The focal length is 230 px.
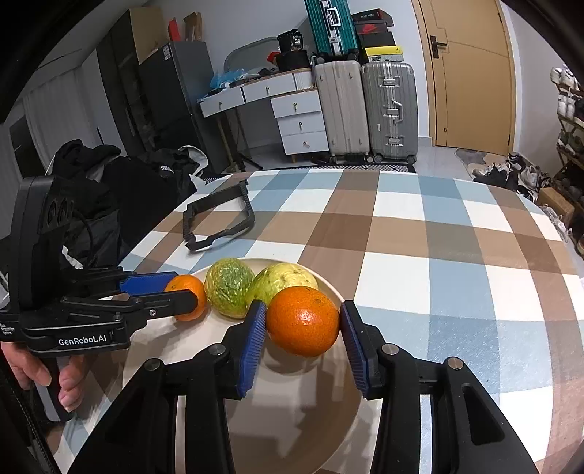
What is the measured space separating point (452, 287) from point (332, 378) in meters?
0.13

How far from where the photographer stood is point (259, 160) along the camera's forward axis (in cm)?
203.6

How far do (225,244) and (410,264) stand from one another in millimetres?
218

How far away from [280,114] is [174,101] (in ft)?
3.34

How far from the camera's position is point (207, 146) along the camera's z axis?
1819mm

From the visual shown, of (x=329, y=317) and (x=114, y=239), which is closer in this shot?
(x=329, y=317)

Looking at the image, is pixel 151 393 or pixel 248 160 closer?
pixel 151 393

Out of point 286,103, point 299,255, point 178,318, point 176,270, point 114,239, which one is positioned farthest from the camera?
point 286,103

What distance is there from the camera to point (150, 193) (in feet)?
2.01

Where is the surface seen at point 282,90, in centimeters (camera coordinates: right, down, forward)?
(-7.7, -104.4, 135.6)

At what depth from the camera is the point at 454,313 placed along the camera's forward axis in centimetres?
13.7

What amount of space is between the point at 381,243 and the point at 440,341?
4.67 inches

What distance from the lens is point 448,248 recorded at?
19.0cm

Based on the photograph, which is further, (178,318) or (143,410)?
(178,318)

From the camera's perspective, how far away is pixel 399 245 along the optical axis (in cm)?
21.1

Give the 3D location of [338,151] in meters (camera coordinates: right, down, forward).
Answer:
(0.329, -0.627, 1.541)

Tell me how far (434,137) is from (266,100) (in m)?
1.56

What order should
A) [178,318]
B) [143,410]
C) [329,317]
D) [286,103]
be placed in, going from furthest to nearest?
[286,103] > [178,318] > [329,317] > [143,410]

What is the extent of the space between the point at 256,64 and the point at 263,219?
2.03 m

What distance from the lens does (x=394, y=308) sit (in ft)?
0.52

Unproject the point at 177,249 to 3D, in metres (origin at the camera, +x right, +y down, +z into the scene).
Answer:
(-0.171, 0.015, 0.305)

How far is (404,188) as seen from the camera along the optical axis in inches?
11.66

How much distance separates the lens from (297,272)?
0.15m
